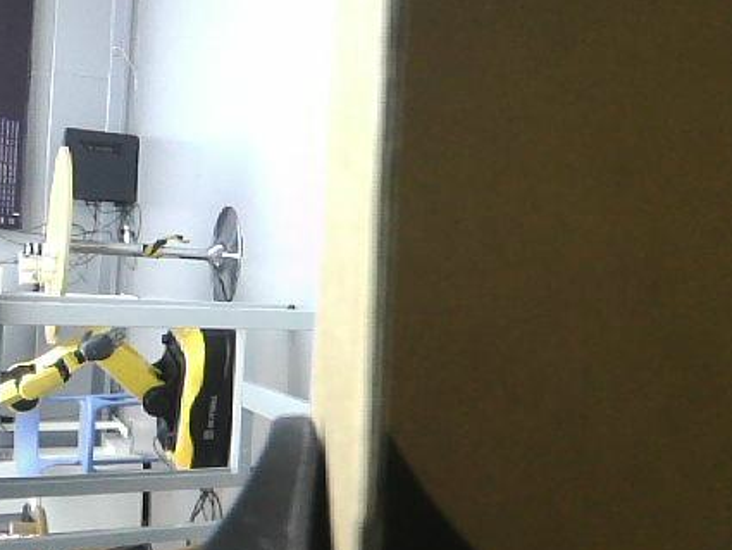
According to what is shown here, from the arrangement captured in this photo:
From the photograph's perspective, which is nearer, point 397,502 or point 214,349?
point 397,502

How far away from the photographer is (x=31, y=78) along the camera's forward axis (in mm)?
4998

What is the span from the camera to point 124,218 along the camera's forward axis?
508.1 centimetres

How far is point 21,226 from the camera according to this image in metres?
4.942

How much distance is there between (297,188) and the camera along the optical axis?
3028mm

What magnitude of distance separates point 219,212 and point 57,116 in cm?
191.5

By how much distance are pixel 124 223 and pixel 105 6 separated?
53.37 inches

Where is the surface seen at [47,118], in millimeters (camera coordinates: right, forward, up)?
(-1910, 5021, 942)

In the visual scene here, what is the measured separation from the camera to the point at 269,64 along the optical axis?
3.377m

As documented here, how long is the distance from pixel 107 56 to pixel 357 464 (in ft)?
17.975

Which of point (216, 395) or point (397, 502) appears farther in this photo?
point (216, 395)

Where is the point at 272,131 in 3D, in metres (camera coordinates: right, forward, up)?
(-0.363, 3.292, 0.559)

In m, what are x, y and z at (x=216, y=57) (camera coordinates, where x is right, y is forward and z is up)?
(-0.706, 3.967, 1.025)

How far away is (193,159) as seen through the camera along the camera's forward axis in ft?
13.572

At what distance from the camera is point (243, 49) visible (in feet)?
11.988

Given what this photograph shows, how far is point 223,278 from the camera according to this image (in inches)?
141.37

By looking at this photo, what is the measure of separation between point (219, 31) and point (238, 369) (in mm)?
1619

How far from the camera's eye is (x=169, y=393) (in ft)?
12.701

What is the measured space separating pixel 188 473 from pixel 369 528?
3.557 meters

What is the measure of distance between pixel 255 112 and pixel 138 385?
1396 mm
